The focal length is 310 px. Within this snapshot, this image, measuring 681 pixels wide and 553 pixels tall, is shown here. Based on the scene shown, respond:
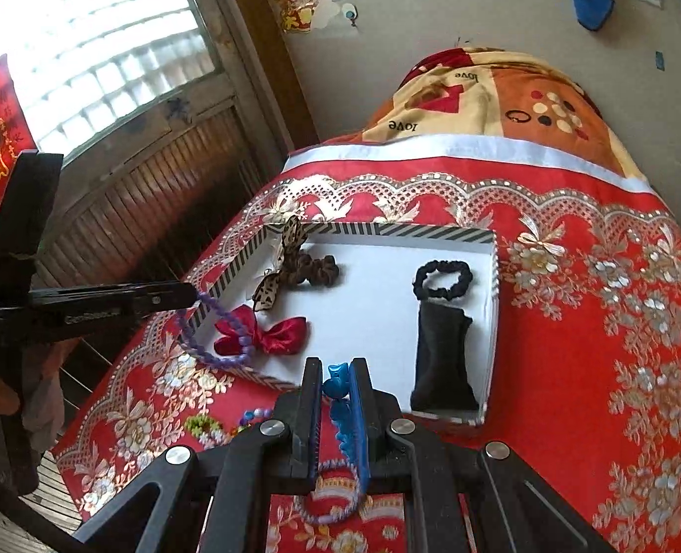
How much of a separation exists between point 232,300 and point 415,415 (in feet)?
0.922

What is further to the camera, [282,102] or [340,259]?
[282,102]

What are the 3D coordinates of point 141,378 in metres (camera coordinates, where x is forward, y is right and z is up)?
(0.339, -0.274, -0.138)

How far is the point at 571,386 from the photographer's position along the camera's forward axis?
0.202 meters

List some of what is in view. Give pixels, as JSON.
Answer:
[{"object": "bright blue beaded bracelet", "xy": [339, 385]}, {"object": "thin pale bracelet", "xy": [326, 509]}]

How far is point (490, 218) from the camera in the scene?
37.8cm

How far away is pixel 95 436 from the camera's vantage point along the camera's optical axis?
10.93 inches

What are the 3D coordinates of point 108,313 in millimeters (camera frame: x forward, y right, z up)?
(116, -112, -16)

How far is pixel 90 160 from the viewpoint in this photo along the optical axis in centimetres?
38.0

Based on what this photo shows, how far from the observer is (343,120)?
0.826 meters

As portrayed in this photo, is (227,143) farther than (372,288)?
Yes

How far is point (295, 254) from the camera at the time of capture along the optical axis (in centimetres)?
40.8

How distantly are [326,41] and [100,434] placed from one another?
97.7 centimetres

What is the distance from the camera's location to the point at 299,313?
35.0 centimetres

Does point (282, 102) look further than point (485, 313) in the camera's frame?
Yes

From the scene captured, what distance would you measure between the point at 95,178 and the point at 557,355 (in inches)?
27.98

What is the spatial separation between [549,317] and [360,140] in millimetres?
438

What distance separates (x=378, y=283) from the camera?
13.85 inches
